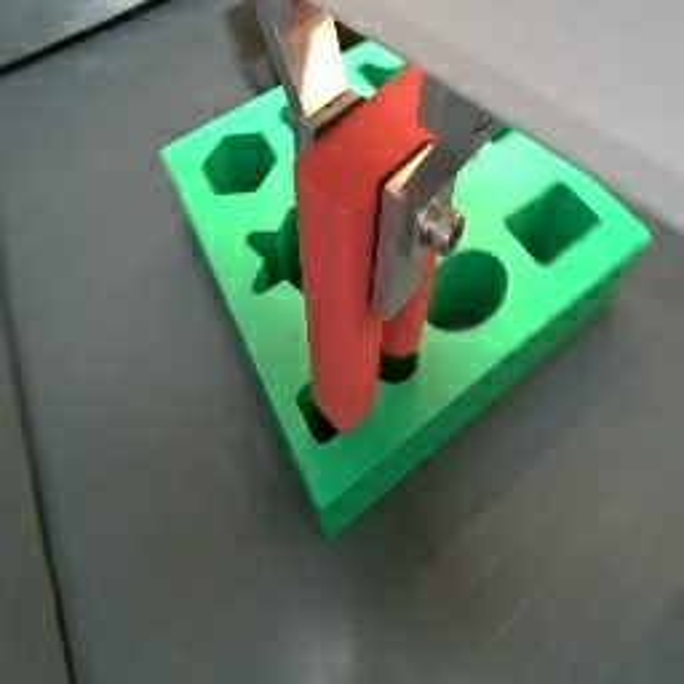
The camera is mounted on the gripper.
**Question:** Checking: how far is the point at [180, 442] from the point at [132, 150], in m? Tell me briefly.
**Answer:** The point at [180, 442] and the point at [132, 150] sit about 0.233 m from each other.

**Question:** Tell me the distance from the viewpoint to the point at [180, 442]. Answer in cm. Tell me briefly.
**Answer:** Along the camera's viewing axis, the point at [180, 442] is 26.3 cm out.

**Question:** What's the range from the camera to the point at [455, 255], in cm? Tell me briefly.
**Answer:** The point at [455, 255] sits 25.2 cm from the camera.

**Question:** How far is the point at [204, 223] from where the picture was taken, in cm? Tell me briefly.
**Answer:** The range from the camera to the point at [204, 223] is 27.0 cm.

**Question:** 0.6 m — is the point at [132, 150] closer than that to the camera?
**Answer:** Yes

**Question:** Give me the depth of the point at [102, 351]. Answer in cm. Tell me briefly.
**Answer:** In this image, the depth of the point at [102, 351] is roughly 29.4 cm.

